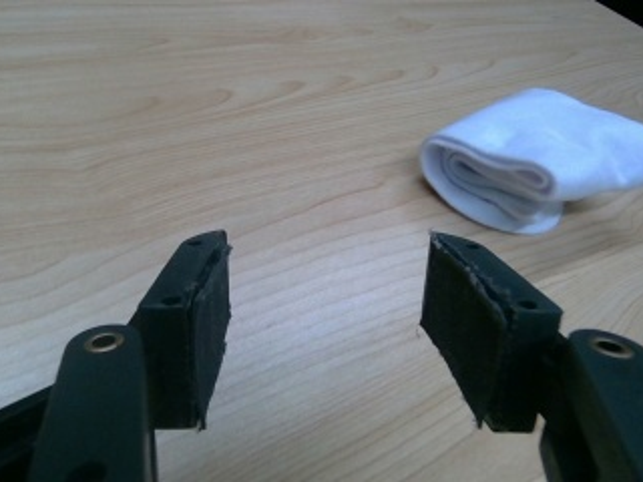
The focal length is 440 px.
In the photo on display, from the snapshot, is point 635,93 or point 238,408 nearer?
point 238,408

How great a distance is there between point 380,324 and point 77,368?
0.134 meters

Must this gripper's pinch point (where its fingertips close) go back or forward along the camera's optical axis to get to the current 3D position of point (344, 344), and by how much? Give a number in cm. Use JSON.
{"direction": "forward", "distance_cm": 5.4}

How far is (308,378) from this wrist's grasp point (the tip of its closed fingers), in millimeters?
59

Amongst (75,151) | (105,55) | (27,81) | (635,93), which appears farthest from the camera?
(635,93)

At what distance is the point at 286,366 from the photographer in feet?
0.512

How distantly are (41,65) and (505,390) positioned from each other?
27.0 centimetres

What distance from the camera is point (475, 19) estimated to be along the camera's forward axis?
0.421 meters

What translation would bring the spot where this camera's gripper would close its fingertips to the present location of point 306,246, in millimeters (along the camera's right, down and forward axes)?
(-7, -5, 80)

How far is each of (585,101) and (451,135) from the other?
20.9 cm

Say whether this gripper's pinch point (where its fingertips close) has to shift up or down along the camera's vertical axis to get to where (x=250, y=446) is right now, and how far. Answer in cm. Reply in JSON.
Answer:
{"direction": "down", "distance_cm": 5.8}

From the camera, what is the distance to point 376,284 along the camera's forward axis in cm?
19.0

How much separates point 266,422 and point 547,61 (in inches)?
15.59

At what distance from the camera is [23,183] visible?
17.6 centimetres

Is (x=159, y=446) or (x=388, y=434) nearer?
(x=159, y=446)

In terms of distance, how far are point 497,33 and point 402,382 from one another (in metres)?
0.370

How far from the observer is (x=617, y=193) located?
0.282 m

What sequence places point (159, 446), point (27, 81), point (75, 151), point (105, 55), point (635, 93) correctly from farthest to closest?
point (635, 93) → point (105, 55) → point (27, 81) → point (75, 151) → point (159, 446)

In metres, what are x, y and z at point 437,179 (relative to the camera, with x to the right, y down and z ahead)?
(0.060, -0.032, 0.233)

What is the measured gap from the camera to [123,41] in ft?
0.861

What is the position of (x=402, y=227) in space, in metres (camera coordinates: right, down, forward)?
(0.039, -0.006, 0.217)

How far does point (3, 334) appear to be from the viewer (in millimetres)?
136

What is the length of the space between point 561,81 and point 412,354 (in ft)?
1.018

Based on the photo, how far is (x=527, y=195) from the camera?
0.687ft

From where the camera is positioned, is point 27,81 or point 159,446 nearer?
point 159,446

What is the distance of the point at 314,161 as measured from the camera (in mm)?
232

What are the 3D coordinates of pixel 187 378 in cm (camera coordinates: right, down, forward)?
(-2.3, 2.3, 7.2)
